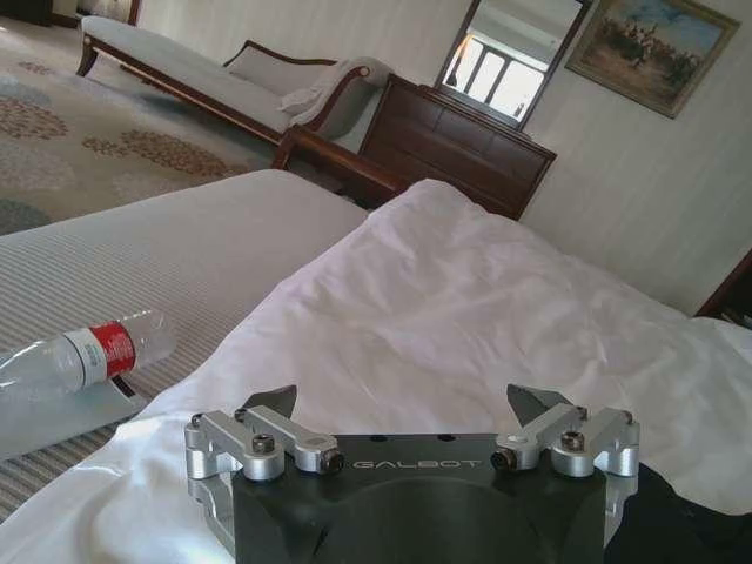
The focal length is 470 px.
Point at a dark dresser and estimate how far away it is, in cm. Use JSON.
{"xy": [424, 134], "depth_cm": 290.8}
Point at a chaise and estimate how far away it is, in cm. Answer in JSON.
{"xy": [264, 91], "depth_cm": 318.3}
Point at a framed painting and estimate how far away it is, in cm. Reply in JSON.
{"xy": [649, 49], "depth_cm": 288.2}
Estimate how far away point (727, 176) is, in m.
3.027
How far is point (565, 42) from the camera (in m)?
2.947
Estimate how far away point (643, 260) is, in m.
3.308
